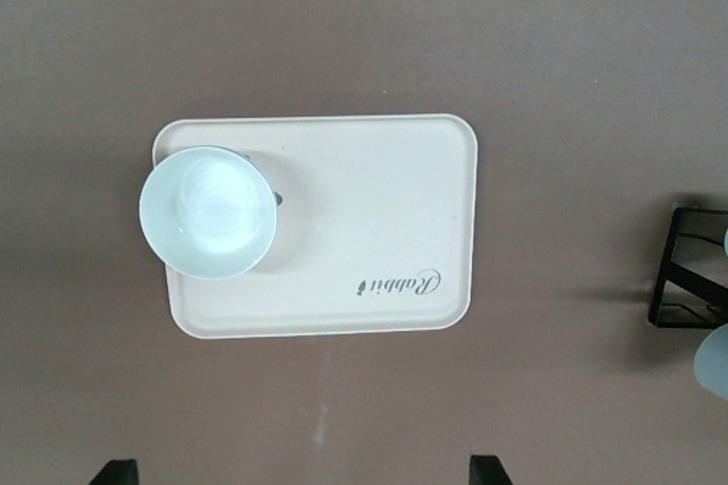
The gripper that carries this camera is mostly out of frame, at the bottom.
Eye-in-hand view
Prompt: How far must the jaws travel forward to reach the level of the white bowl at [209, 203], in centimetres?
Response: Roughly 37 centimetres ahead of the tips.

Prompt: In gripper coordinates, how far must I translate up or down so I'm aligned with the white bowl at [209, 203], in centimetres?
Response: Move 8 centimetres up.

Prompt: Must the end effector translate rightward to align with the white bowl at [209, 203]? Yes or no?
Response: No

